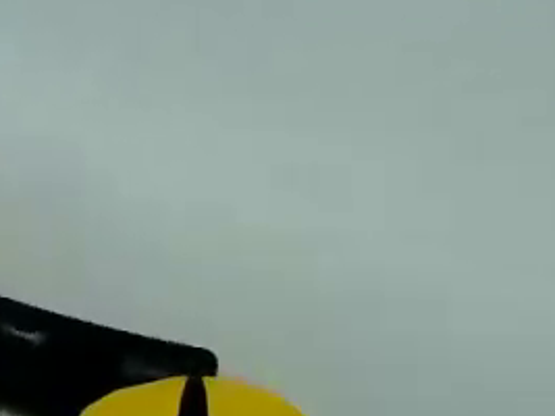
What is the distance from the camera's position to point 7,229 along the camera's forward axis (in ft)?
0.496

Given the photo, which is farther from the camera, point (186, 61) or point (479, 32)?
point (479, 32)

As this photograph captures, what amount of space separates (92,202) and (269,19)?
0.413ft

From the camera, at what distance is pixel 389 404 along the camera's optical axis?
0.469 feet

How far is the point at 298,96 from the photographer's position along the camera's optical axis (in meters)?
0.190

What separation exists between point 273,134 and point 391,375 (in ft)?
0.349

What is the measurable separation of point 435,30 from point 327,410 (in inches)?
7.69

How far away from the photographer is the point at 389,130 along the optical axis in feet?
0.616

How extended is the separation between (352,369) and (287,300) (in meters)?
0.034

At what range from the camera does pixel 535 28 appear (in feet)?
0.770

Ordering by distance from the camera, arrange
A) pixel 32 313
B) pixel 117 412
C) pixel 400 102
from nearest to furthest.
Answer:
pixel 117 412 < pixel 32 313 < pixel 400 102

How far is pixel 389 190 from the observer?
0.578ft

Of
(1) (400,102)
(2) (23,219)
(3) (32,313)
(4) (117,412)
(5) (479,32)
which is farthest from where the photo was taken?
(5) (479,32)

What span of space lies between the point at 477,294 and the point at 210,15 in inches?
7.05

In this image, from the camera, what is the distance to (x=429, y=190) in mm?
178

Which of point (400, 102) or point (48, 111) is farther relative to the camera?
point (400, 102)

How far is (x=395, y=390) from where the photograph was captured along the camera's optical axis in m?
0.145

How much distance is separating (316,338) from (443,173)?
0.292ft

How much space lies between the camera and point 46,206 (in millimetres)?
157

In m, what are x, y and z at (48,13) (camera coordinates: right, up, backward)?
(-0.121, 0.106, -0.198)

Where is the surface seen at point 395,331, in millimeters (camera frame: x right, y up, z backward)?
(45, -45, -154)

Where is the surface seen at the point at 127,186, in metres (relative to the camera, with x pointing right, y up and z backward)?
(-0.058, 0.008, -0.164)
